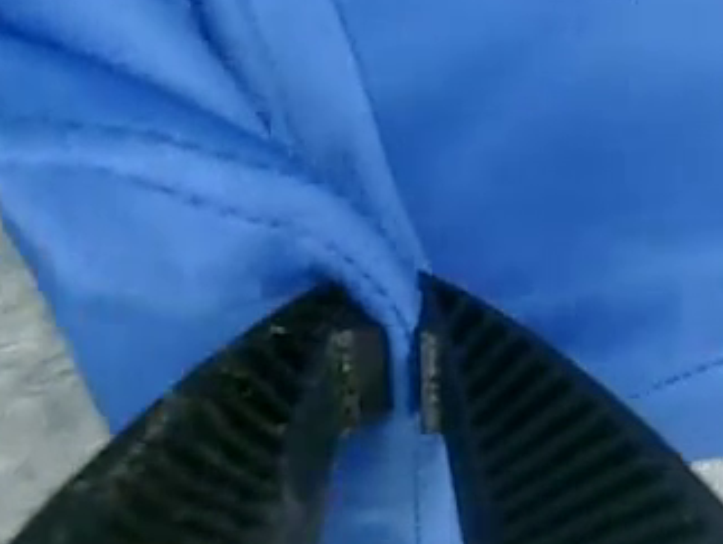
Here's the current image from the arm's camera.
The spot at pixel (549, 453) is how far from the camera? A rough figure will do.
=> Approx. 4 in
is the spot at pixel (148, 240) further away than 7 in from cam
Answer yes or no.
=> No
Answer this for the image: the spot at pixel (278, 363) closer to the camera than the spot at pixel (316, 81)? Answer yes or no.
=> Yes
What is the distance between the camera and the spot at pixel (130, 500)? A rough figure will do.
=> Approx. 4 in
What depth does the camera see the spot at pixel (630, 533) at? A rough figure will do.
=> Approx. 4 in
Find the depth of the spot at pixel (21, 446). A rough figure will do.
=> Approx. 7 in
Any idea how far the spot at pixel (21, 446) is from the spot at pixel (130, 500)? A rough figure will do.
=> Approx. 3 in
